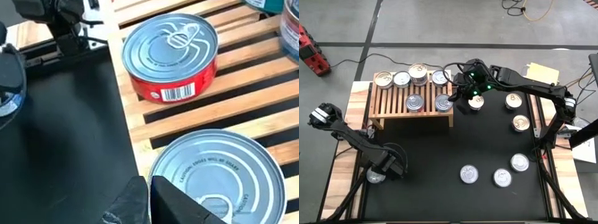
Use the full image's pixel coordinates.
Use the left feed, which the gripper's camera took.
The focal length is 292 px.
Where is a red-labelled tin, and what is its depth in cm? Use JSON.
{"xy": [170, 55], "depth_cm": 25.7}
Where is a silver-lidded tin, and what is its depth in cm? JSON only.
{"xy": [221, 184], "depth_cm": 19.0}
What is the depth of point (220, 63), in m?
0.276
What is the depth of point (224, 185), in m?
0.190
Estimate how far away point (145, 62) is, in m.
0.258
